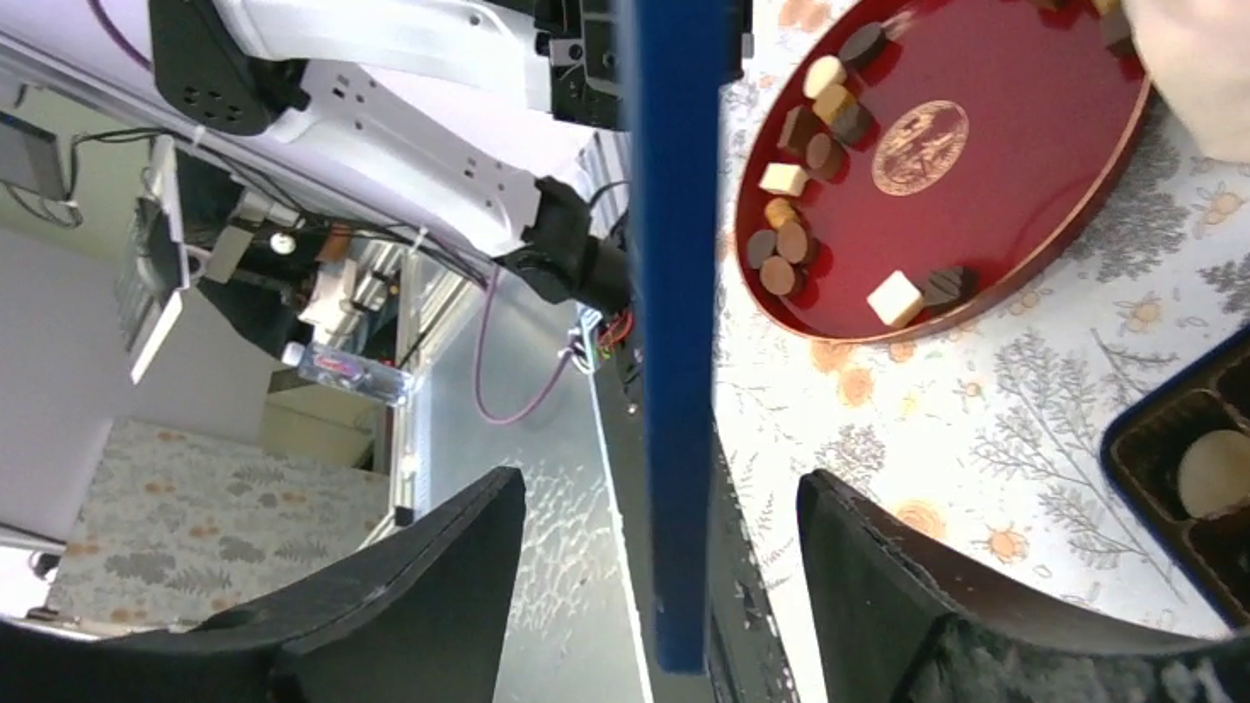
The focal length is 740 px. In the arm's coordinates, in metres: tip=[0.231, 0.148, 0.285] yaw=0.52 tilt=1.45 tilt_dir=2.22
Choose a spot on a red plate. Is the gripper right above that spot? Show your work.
Red plate: pixel (995, 65)
Going straight down, the gripper lands at: (1147, 655)
Offset right in the image ≈ 0.020 m, ignoring height (the point only appears left of the landing spot because of the viewpoint)
Offset up in the image ≈ 0.359 m
Image right, in the arm's axes = (cos(yaw), sin(yaw)) = (cos(0.52), sin(0.52)) = (0.868, 0.497)
Image up, in the arm's axes = (-sin(yaw), cos(yaw)) = (-0.497, 0.868)
Move = offset right · image right + offset up · image up = 0.020 · (0.868, 0.497) + 0.359 · (-0.497, 0.868) = (-0.161, 0.322) m
New position = tip + move = (0.231, 0.148) + (-0.161, 0.322) = (0.070, 0.470) m
Distance to move = √((-0.161)² + 0.322²) = 0.360 m
Lined up (within 0.02 m)? 0.360 ≥ 0.02, so no
